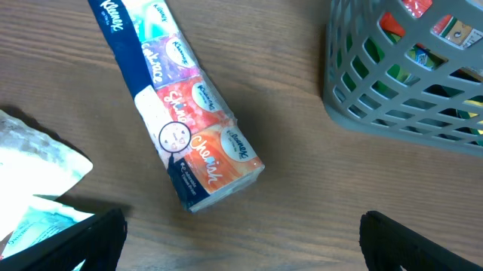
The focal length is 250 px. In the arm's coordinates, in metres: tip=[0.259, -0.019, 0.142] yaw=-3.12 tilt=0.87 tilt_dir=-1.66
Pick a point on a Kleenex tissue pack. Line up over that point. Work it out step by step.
Kleenex tissue pack: at (181, 123)
Where the gripper would land: (220, 232)
Offset right in the image ≈ -0.040 m
Offset up in the image ≈ 0.084 m
Image right, in the arm's axes = (cos(yaw), sin(yaw)) = (cos(-3.12), sin(-3.12)) = (-1.000, -0.022)
Image up, in the arm's axes = (-sin(yaw), cos(yaw)) = (0.022, -1.000)
Move = offset right × image right + offset up × image up = -0.040 × (-1.000, -0.022) + 0.084 × (0.022, -1.000) = (0.042, -0.083) m
Goal = tip + move = (0.259, -0.019) + (0.042, -0.083) = (0.301, -0.102) m
Length of the move = √(0.042² + (-0.083)²) = 0.093 m
Lined up before the move (within 0.02 m)? 0.093 ≥ 0.02, so no
